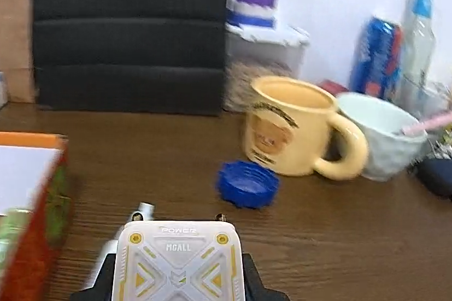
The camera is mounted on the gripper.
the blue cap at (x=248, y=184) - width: 2 inches
